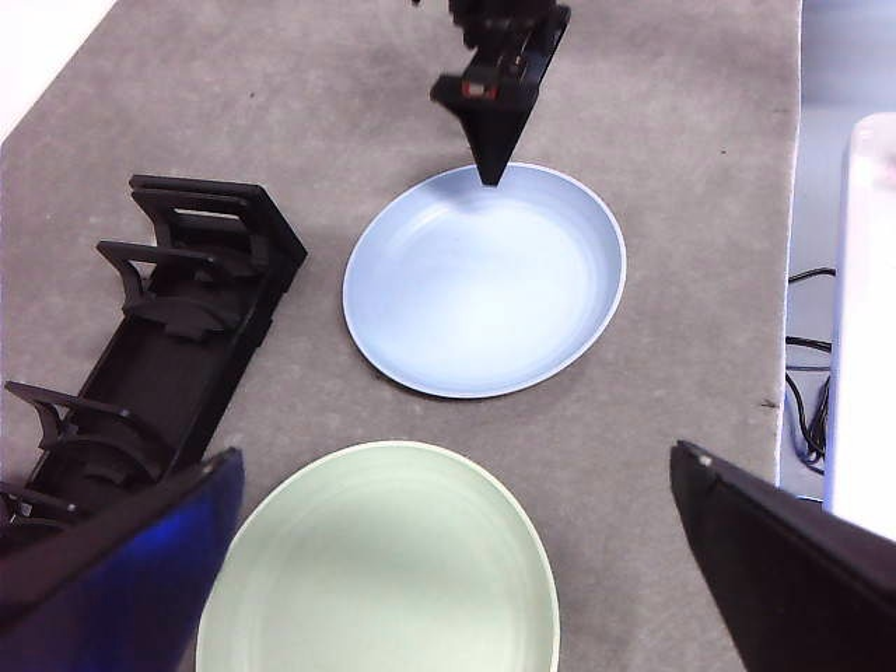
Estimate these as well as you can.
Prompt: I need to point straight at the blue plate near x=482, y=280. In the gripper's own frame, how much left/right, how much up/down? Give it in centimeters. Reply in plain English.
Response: Aligning the claw with the blue plate near x=482, y=280 in the gripper's frame takes 1.7 centimetres to the right and 5.3 centimetres down.

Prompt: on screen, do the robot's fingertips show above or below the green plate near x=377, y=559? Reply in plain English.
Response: In the picture, the robot's fingertips are above the green plate near x=377, y=559.

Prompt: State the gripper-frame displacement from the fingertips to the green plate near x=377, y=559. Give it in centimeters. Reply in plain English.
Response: That's 4.8 centimetres to the left, 18.3 centimetres down and 19.1 centimetres forward.

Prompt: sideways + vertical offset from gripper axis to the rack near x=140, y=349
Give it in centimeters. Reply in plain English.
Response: Aligning the claw with the rack near x=140, y=349 in the tool frame takes 24.6 centimetres to the left and 11.0 centimetres down.

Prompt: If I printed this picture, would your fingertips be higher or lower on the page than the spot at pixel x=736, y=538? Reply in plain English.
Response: The fingertips are higher in the picture.

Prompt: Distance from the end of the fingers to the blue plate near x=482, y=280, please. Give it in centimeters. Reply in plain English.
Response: About 34.1 centimetres from the blue plate near x=482, y=280.

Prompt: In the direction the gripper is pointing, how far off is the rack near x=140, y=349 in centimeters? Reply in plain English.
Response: 34.5 centimetres from the fingertips.

